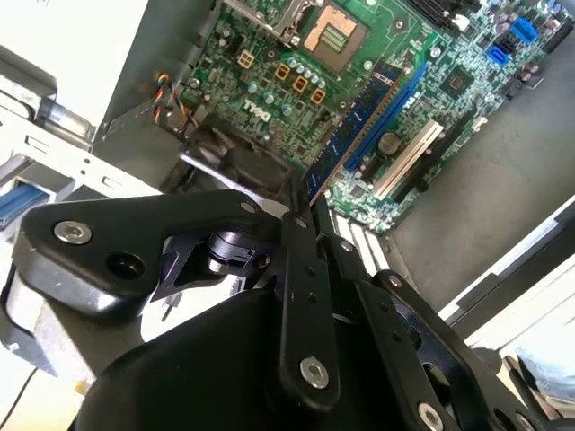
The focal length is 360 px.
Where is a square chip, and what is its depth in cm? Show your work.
Location: (458, 81)
Opposite edges: (448, 75), (465, 90)
Span in pixels = √((465 - 448)² + (90 - 75)²) = 23 px
True span ≈ 2.1 cm
Distance = focal length × true span / span in pixels = 360 × 2.1 / 23 = 32.9 cm
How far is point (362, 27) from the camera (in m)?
0.284
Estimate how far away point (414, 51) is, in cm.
29.5
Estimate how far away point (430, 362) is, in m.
0.098
